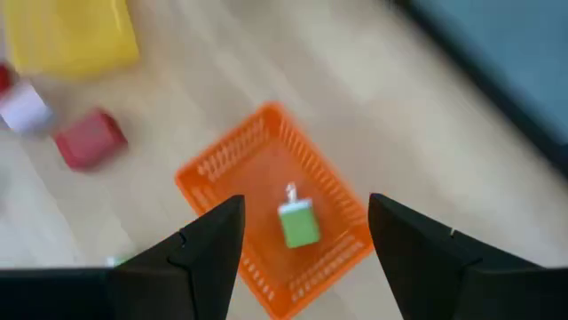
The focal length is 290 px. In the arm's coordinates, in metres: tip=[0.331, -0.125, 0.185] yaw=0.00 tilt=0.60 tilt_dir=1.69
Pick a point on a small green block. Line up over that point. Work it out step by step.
Small green block: at (298, 221)
Spot straight below the gripper: (308, 219)
Gap right in the image ≈ -0.010 m
Gap up in the image ≈ -0.002 m
Image right, in the arm's axes = (cos(yaw), sin(yaw)) = (cos(0.00), sin(0.00)) = (1.000, 0.000)
Image up, in the arm's axes = (-sin(yaw), cos(yaw)) = (0.000, 1.000)
Move = gap right * image right + gap up * image up = -0.010 * (1.000, 0.000) + (-0.002) * (0.000, 1.000) = (-0.010, -0.002) m
New position = tip + move = (0.331, -0.125) + (-0.010, -0.002) = (0.321, -0.127) m
Distance to move = sqrt((-0.010)^2 + (-0.002)^2) = 0.010 m
Already lined up (within 0.02 m)? 0.010 < 0.02, so yes
